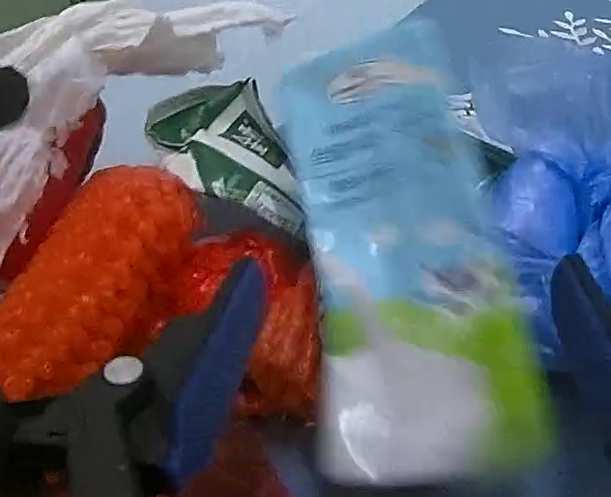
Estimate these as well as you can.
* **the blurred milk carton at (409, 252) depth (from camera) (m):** 0.122
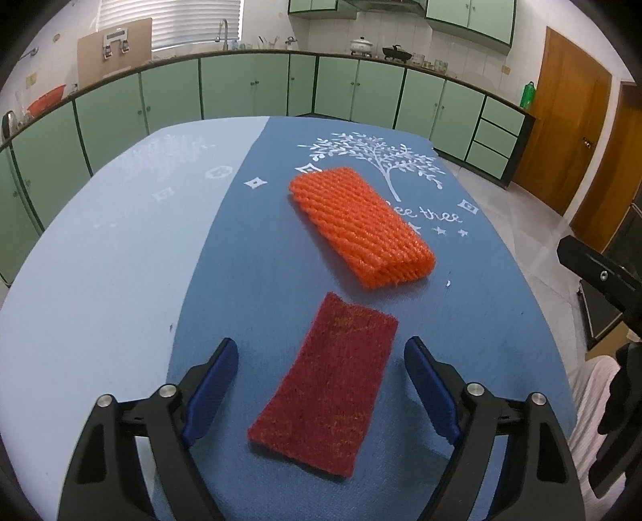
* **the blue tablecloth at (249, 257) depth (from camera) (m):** 0.161
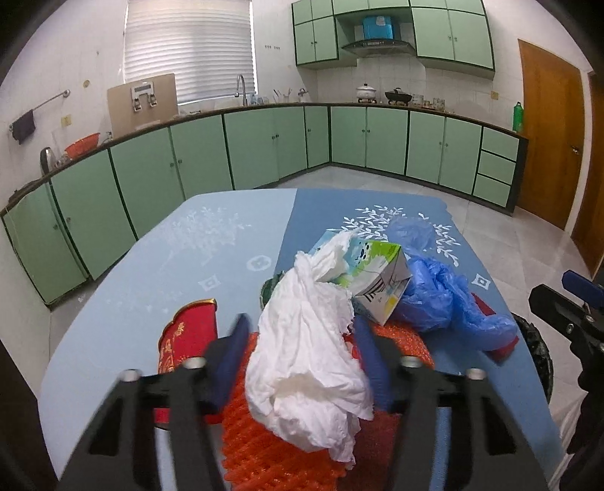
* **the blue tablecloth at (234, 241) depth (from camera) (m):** 0.336
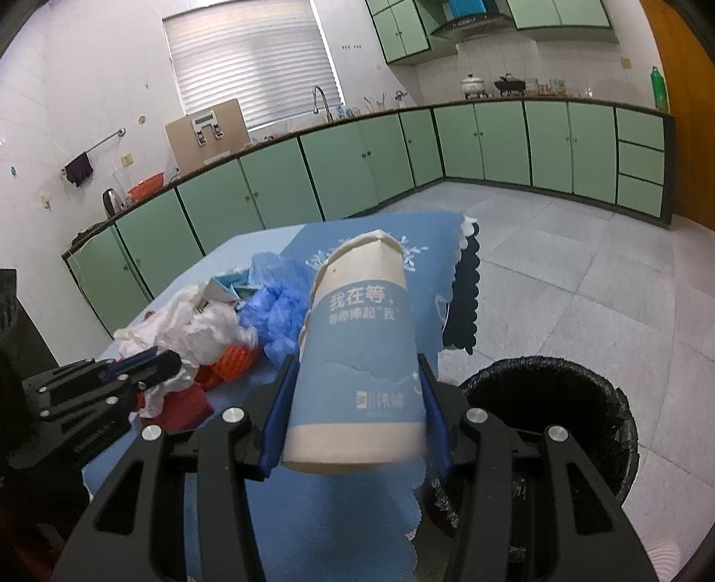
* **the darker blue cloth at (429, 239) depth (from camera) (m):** 0.411
